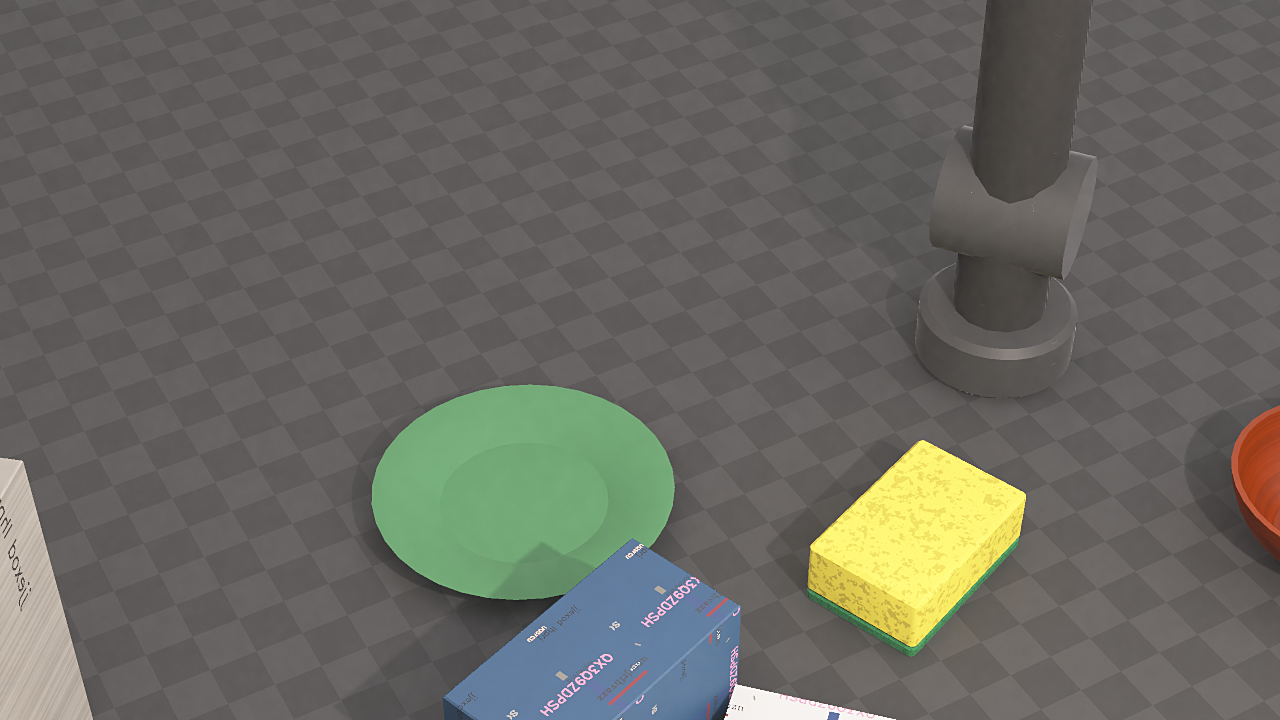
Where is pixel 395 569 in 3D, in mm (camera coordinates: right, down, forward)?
(-120, 103, 1041)

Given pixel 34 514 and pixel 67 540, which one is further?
pixel 67 540

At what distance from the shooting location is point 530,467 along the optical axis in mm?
1089

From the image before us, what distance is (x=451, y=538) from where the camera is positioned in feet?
3.445

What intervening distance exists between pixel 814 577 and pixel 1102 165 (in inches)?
16.00

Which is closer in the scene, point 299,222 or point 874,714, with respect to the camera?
point 874,714

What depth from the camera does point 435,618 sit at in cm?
101.7

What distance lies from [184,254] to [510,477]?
0.272 metres

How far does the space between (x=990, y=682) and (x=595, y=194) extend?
0.421 m

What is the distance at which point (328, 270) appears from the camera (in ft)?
3.985

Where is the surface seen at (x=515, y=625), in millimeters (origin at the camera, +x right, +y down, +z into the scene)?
(-60, 127, 1014)

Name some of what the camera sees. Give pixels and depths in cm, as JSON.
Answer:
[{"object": "plate", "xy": [520, 490], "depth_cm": 107.6}]

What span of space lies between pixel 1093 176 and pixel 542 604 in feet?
1.175

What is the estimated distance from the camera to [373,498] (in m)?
1.057

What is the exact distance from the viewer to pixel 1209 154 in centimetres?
129.8

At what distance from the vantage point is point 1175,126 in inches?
51.98

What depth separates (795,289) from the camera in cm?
120.2

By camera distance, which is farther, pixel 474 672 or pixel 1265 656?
pixel 1265 656
